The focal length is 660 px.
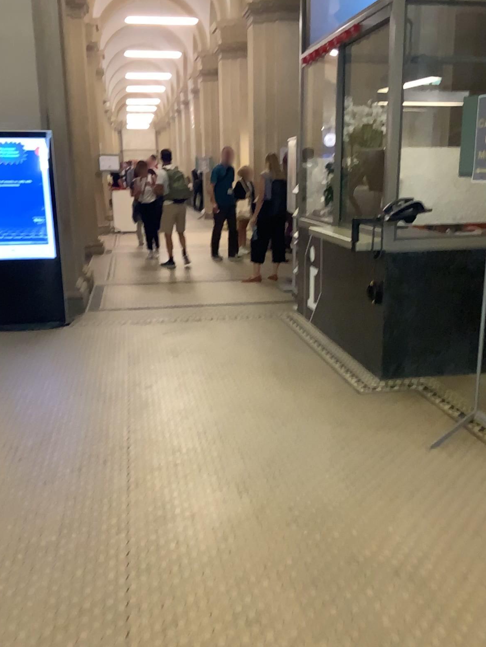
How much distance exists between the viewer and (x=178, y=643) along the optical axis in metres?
2.07

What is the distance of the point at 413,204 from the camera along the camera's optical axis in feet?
14.7

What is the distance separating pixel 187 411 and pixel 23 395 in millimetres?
1143

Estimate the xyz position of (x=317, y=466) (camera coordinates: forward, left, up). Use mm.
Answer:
(3305, -375, -722)

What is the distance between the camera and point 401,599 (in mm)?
2270

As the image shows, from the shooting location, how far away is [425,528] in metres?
2.71

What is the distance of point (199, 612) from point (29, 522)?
3.17 feet

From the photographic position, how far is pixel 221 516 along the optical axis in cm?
284

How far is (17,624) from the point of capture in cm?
217

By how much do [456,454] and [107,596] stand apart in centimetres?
196

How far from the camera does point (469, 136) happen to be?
3321mm

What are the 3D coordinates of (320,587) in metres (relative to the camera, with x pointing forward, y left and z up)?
(2.34, -0.28, -0.94)

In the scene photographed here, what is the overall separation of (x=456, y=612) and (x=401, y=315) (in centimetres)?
267

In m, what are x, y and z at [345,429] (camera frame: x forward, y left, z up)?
(3.77, -0.59, -0.61)

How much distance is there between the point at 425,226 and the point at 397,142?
0.59 meters

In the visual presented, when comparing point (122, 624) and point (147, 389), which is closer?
point (122, 624)

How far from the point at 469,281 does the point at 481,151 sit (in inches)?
59.2

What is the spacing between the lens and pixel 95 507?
9.62 ft

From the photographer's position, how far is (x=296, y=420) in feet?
12.8
